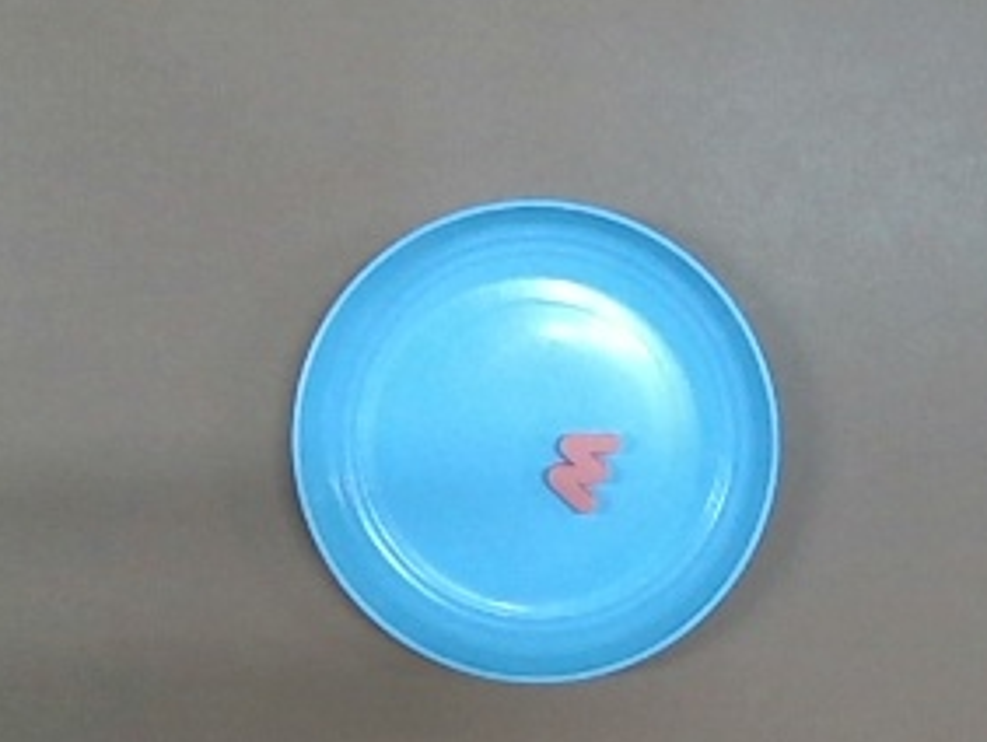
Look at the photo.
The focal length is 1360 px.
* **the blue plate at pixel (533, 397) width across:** 19.7 cm
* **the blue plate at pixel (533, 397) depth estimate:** 56.4 cm
